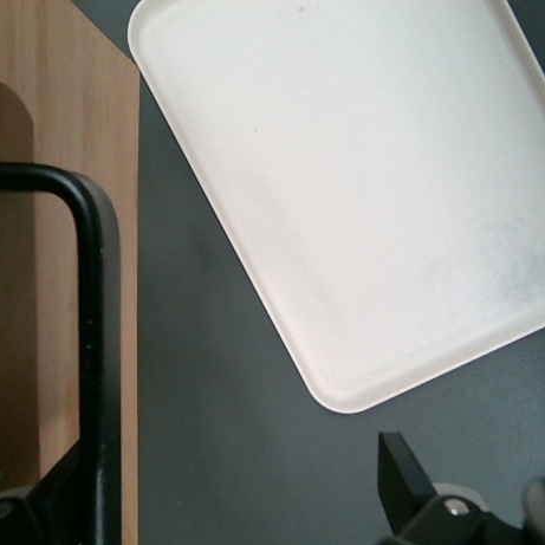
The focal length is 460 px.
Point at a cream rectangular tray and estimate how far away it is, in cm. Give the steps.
Pixel: (382, 150)
Edges: (222, 225), (538, 66)
Apparent span = sqrt((538 - 222)^2 + (225 - 66)^2) = 354 px
Physical span: about 27.1 cm
Depth = focal length * physical span / apparent span = 460 * 27.1 / 354 = 35.2 cm
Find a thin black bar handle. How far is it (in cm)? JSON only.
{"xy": [85, 198], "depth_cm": 12.3}
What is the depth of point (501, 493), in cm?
38.0
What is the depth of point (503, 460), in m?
0.38
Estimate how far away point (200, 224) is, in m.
0.39
